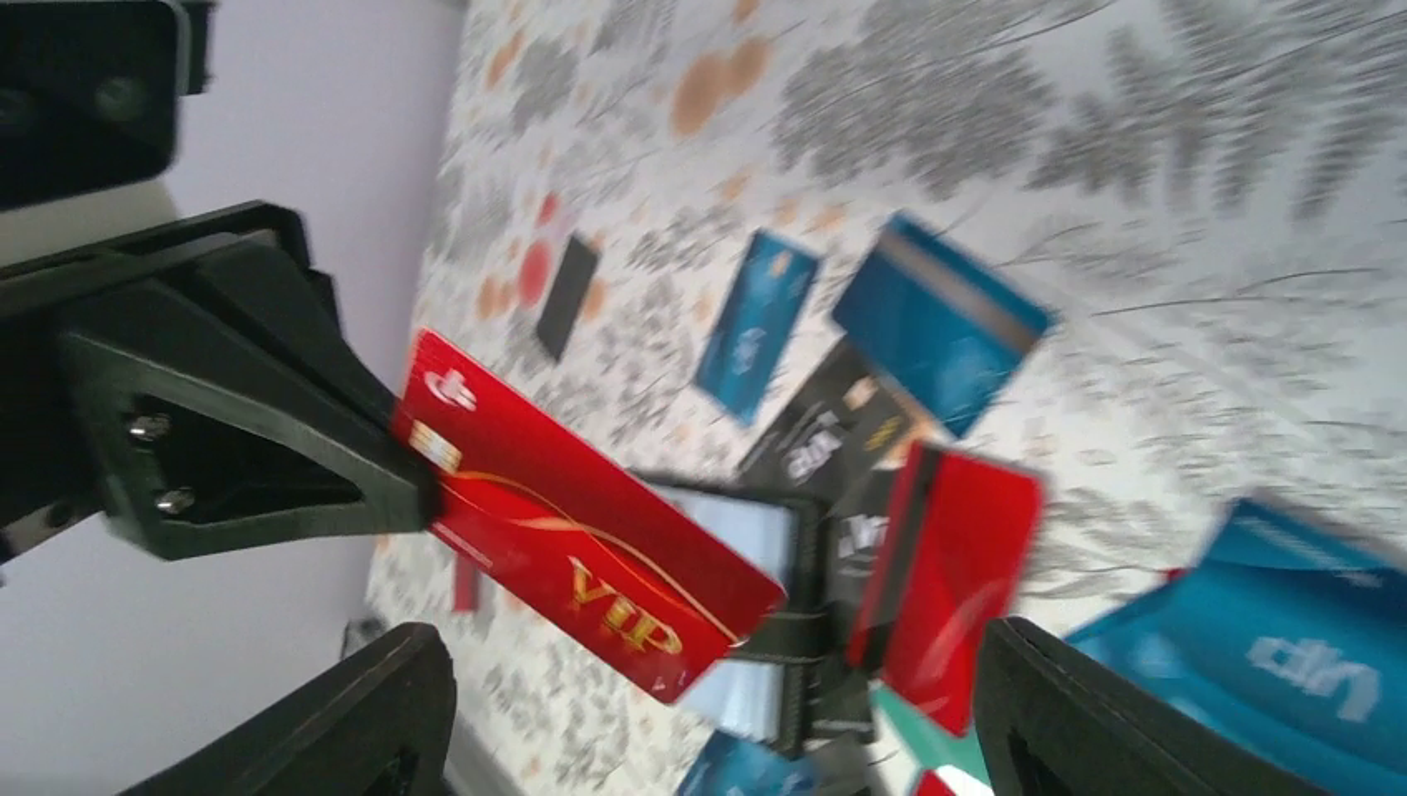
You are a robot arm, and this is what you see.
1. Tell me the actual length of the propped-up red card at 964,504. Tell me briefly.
Probably 3.4 inches.
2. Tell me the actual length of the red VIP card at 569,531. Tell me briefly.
Probably 3.2 inches.
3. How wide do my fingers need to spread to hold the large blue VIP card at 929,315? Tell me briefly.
Probably around 2.0 inches.
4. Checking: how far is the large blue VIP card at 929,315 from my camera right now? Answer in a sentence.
Its depth is about 10.5 inches.
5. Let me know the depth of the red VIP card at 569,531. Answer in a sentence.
That's 5.6 inches.
